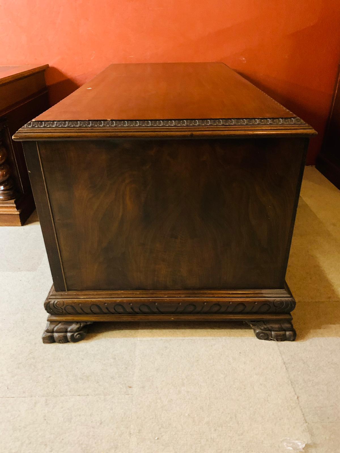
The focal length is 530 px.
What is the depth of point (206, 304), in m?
1.632
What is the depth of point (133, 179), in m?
1.488
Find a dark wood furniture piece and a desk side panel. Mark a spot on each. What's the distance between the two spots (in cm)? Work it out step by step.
Dark wood furniture piece: at (168, 199), depth ≈ 151.3 cm
Desk side panel: at (172, 212), depth ≈ 153.1 cm
Gap in the image plane ≈ 4.0 cm
Depth gap = 153.1 - 151.3 = 1.8 cm
Straight-line distance = sqrt(gap in the image plane^2 + depth gap^2) = sqrt(4.0^2 + 1.8^2) = 4.4 cm
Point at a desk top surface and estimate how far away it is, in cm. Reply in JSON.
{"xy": [166, 101], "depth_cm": 163.3}
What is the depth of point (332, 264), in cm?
204.2
